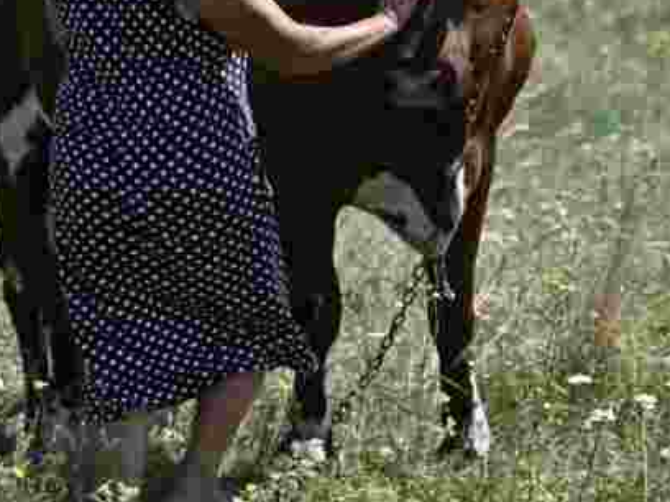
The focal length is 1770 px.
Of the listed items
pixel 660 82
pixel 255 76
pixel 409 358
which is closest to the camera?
pixel 255 76

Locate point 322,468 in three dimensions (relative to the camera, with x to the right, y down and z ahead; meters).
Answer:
(-0.03, 0.59, 4.85)

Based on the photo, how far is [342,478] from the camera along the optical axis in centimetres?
481

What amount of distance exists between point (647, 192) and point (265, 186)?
148 inches

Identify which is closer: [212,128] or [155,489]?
[212,128]

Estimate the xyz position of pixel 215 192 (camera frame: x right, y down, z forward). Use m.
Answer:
(-0.27, -0.13, 3.98)

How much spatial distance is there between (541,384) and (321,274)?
3.40 feet

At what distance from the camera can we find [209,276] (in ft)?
13.3

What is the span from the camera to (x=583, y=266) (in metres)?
6.44

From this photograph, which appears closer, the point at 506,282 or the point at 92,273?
the point at 92,273

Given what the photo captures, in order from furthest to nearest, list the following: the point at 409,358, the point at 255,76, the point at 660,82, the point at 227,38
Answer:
1. the point at 660,82
2. the point at 409,358
3. the point at 255,76
4. the point at 227,38

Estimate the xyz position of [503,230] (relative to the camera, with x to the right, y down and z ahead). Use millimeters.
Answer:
(683, -85, 7228)

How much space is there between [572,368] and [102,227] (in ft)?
6.81

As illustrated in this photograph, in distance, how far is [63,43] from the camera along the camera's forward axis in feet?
13.6

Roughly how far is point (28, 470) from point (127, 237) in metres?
1.01

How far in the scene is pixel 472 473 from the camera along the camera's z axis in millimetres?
4729

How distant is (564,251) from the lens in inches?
264

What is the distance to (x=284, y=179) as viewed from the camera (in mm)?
4792

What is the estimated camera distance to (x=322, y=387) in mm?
4864

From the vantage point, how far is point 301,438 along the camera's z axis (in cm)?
491

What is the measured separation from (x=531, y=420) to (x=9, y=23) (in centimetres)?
193

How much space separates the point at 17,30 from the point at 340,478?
1.64 meters

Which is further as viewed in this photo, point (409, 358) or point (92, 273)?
point (409, 358)
